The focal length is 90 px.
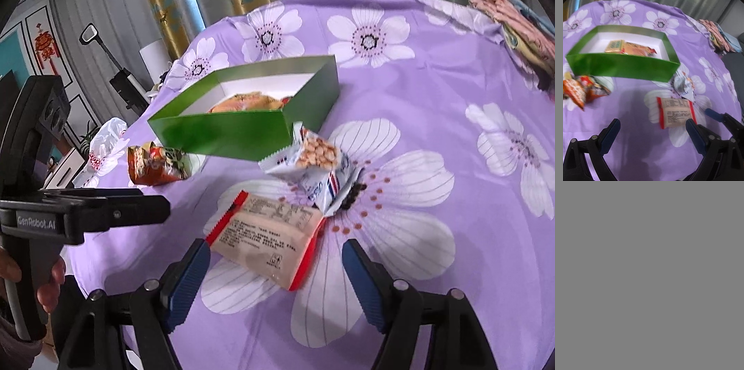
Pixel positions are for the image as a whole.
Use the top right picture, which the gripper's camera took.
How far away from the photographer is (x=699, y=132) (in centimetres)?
7.1

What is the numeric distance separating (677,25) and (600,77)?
565mm

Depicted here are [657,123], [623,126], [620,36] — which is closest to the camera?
[623,126]

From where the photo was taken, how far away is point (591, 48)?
21.9 cm

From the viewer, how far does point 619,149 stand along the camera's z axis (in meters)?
0.11

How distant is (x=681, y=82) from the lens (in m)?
0.19

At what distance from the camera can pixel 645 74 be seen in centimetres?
19.5

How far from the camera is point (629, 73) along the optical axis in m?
0.19

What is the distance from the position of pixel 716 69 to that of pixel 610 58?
0.64 metres

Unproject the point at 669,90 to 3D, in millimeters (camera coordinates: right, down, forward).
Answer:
(41, -1, 216)

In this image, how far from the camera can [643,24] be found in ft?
1.37

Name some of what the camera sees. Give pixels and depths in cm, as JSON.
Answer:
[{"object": "green box", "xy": [621, 66], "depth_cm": 16.6}, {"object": "white-blue cracker pack", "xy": [683, 85], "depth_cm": 18.4}]

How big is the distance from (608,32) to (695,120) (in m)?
0.41

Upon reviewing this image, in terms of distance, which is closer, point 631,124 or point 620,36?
point 631,124

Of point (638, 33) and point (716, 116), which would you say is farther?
point (638, 33)

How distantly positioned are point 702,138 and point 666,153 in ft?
0.35

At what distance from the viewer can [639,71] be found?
0.19m

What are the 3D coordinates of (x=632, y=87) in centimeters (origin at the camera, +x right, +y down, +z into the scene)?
(-4.9, -0.8, 19.2)
